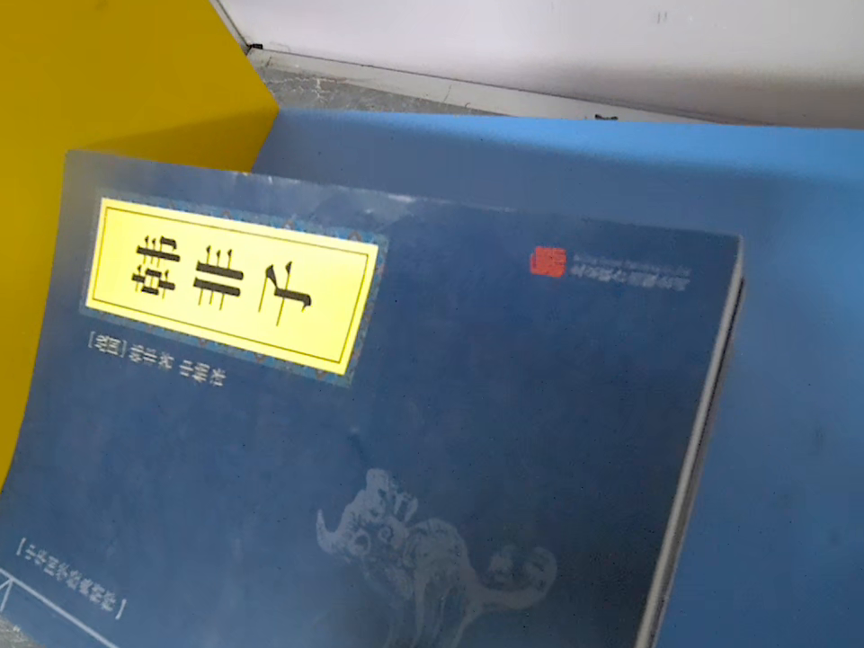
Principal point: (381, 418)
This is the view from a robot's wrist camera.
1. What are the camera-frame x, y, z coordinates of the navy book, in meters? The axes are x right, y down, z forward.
(-0.009, 0.015, 0.117)
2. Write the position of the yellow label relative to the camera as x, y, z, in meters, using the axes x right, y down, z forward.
(-0.031, -0.026, 0.137)
